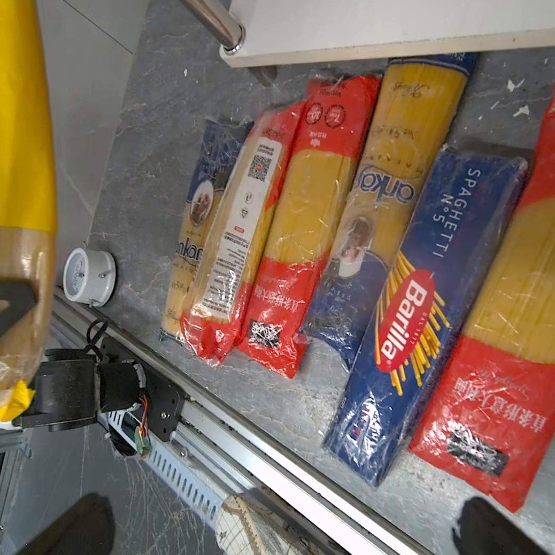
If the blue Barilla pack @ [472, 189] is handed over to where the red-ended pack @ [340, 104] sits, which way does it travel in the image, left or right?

Left

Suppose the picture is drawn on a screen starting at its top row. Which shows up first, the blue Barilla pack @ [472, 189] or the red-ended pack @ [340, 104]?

The red-ended pack

